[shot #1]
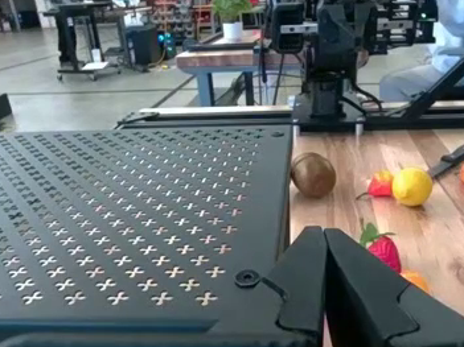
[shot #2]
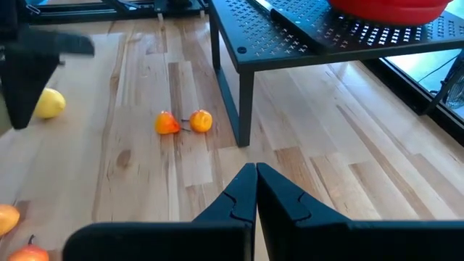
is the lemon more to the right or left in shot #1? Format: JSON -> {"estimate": "right"}
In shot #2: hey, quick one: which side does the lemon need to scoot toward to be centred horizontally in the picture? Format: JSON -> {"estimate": "right"}
